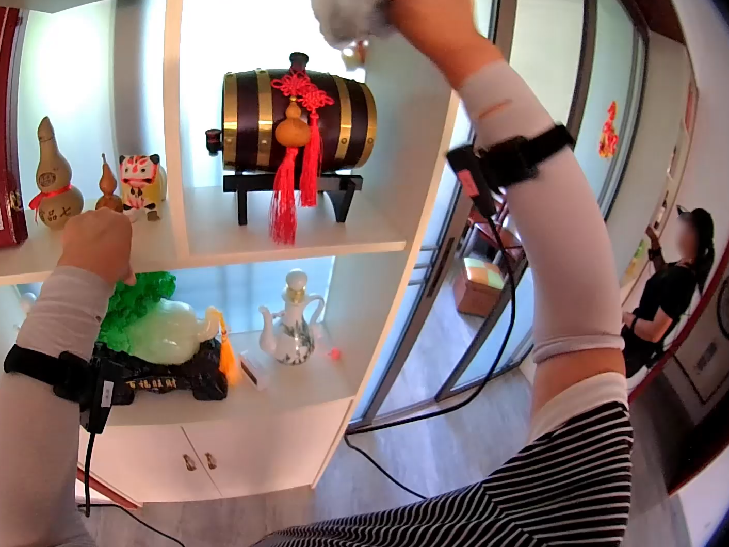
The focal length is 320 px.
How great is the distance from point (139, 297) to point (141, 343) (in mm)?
104

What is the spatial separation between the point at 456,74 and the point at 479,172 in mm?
87

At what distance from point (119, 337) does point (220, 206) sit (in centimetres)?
29.8

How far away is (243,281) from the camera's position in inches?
27.47

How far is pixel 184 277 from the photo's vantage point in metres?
0.66

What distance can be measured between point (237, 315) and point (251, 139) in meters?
0.52

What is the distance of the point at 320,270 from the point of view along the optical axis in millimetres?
741

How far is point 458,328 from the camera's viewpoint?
230.0cm

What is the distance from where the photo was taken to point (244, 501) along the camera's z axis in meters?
1.05

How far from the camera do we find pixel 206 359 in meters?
0.55

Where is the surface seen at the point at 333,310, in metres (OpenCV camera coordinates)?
(-0.076, 0.091, 0.785)

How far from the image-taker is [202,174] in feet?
1.57

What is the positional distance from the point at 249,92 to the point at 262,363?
53.4 centimetres

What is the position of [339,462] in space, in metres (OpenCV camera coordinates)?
(-0.082, 0.918, 1.356)

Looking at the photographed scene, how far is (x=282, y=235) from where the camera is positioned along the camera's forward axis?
1.288ft

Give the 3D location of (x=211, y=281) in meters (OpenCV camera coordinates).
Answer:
(-0.348, 0.019, 0.669)

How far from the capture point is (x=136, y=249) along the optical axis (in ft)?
1.09
